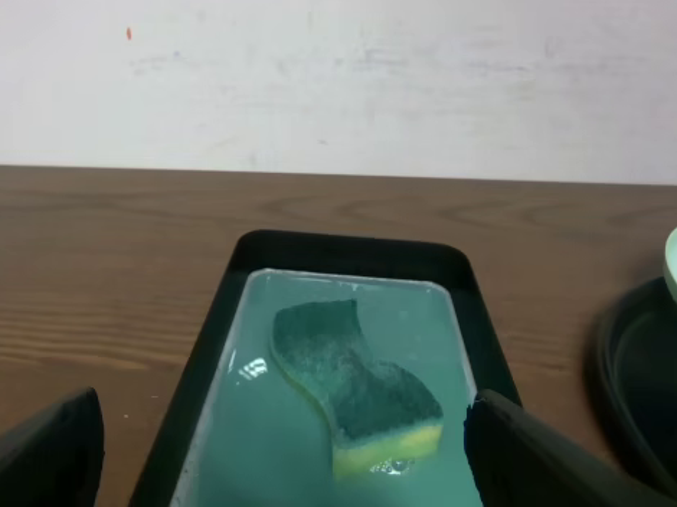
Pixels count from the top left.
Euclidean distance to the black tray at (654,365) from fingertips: 35.1 cm.
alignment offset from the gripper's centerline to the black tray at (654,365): 26.0 cm right and 14.5 cm down.
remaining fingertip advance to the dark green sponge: 12.4 cm.
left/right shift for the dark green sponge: 5.2 cm right.
